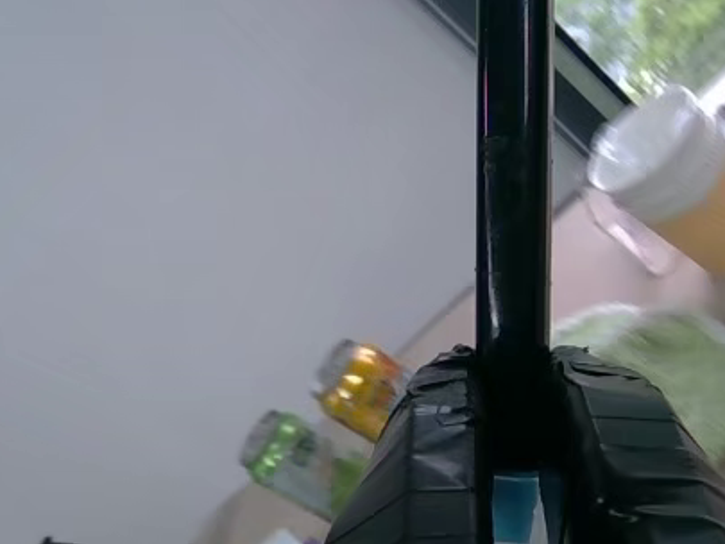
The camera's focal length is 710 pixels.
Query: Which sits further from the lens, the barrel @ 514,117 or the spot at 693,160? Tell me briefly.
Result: That's the spot at 693,160.
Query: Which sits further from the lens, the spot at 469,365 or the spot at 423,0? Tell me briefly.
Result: That's the spot at 423,0.
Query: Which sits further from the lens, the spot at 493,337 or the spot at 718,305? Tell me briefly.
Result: That's the spot at 718,305.
